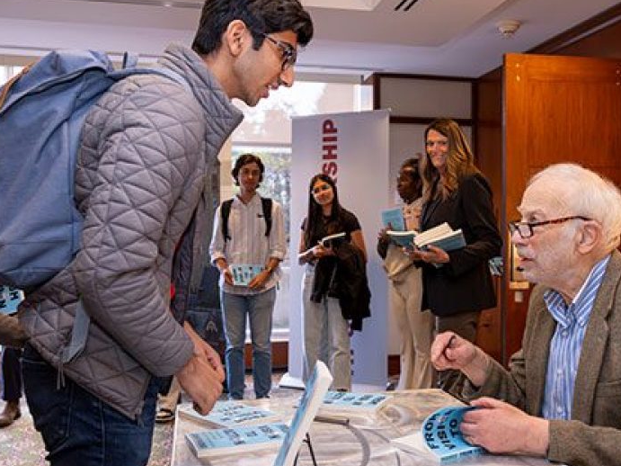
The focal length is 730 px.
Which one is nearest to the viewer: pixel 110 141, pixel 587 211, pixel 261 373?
pixel 110 141

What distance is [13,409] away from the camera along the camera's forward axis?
14.7ft

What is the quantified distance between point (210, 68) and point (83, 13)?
11.5 ft

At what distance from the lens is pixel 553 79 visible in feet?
13.4

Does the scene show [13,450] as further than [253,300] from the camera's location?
No

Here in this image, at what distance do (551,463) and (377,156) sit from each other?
4.23 m

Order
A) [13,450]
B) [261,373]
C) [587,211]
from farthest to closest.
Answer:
[261,373]
[13,450]
[587,211]

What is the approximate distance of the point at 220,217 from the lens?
4871 millimetres

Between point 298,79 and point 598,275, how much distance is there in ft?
16.9

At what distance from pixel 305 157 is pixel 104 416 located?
437cm

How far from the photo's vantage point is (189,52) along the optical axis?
1293mm

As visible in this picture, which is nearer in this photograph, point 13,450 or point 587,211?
point 587,211

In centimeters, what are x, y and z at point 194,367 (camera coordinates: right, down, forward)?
(-20, 23, 124)

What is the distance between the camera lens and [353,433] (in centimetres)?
144

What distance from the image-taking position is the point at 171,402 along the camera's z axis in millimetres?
4483

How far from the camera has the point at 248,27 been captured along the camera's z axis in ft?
4.46

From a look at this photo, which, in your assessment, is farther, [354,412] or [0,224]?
[354,412]

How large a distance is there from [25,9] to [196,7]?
1030 mm

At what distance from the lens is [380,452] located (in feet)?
4.26

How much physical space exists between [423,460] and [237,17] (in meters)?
0.86

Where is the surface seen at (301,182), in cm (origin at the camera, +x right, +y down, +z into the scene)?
(-7, -38, 549)

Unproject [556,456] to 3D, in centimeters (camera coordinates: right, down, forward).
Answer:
(43, 39, 124)

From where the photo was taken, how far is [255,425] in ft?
4.80
